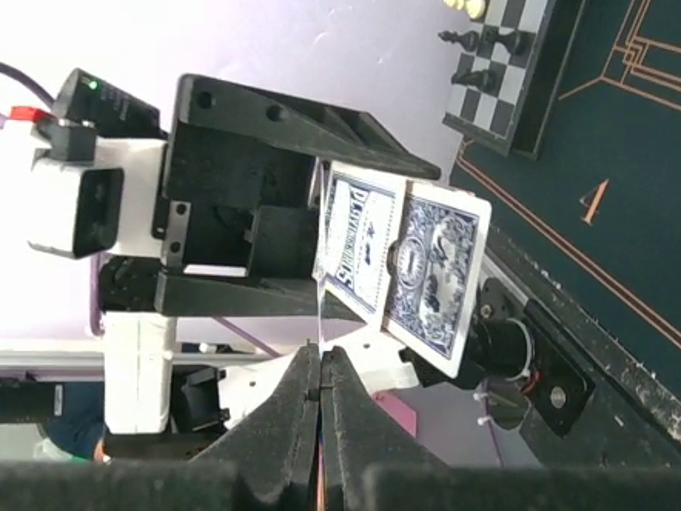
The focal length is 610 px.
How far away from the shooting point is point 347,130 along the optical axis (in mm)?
289

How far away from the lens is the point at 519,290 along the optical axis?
2.191 ft

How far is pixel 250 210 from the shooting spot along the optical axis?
29.6 centimetres

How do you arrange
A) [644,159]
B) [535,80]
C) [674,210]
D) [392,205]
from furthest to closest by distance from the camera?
1. [535,80]
2. [644,159]
3. [674,210]
4. [392,205]

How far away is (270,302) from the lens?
0.962ft

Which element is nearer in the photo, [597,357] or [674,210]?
[674,210]

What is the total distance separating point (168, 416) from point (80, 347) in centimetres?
31.3

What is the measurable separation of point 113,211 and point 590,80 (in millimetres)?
482

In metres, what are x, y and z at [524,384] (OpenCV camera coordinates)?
(0.195, 0.136, 0.637)

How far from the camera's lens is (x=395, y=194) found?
0.250 m

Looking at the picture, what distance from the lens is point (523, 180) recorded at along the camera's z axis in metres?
0.672

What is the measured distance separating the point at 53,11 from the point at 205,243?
0.488 meters

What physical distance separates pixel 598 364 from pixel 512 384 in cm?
12.3

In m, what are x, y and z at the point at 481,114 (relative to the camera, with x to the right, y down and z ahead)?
(0.159, -0.159, 0.693)

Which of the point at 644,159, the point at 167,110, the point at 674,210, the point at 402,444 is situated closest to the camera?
the point at 402,444

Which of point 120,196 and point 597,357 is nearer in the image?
point 120,196

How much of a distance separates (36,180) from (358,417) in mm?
215

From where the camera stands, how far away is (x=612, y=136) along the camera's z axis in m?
0.553

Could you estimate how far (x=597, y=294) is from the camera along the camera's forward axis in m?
0.558

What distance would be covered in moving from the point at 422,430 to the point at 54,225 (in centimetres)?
68.4

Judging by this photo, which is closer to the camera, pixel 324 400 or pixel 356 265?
pixel 324 400

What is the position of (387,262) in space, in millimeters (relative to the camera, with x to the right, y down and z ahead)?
(20, 3, 253)

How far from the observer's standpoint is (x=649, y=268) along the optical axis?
1.655 ft
